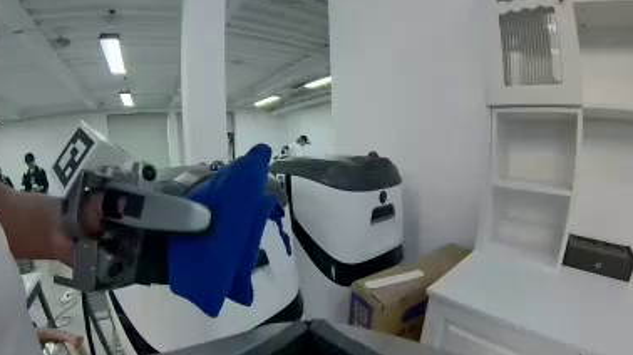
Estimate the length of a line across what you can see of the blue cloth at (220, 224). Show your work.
Actual size ≈ 10.9 cm
Edge pixels: (211, 176), (237, 303)
Apparent size = √((237 - 211)² + (303 - 176)²) = 130 px
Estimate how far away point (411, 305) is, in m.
0.768
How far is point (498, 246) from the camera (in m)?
0.827
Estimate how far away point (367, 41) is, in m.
1.382
